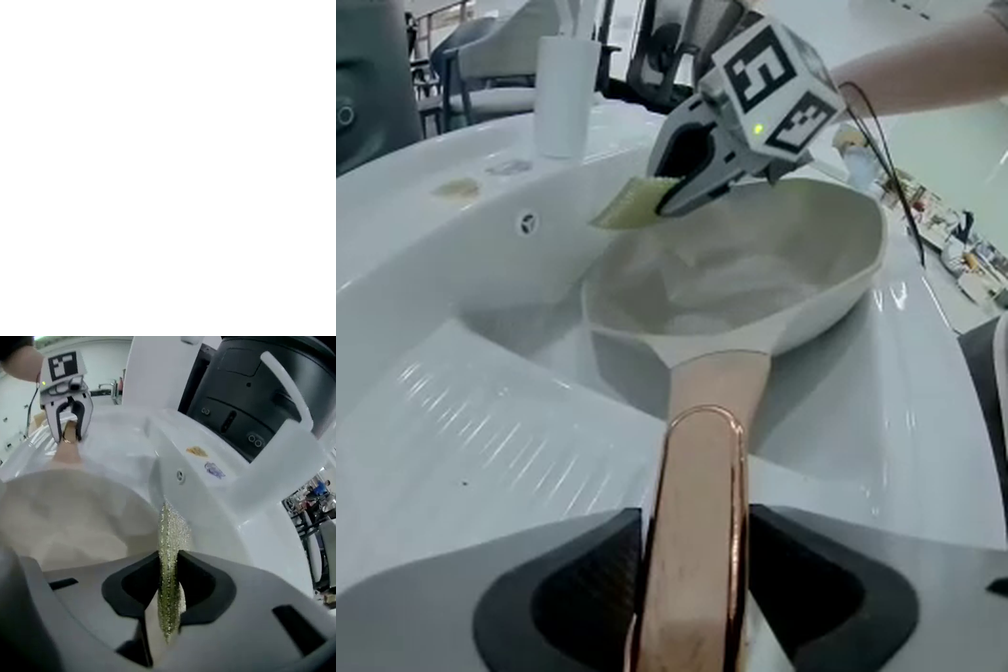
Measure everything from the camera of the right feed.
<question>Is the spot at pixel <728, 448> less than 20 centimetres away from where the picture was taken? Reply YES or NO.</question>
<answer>YES</answer>
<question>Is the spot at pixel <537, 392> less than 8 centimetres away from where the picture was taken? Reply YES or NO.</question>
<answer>NO</answer>
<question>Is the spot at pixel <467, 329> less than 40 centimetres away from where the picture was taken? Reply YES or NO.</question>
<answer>YES</answer>
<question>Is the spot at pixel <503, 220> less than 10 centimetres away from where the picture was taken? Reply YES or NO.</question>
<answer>NO</answer>
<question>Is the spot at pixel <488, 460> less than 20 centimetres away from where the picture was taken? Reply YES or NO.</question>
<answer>YES</answer>
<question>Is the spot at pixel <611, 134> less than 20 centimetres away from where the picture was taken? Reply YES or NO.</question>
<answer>NO</answer>
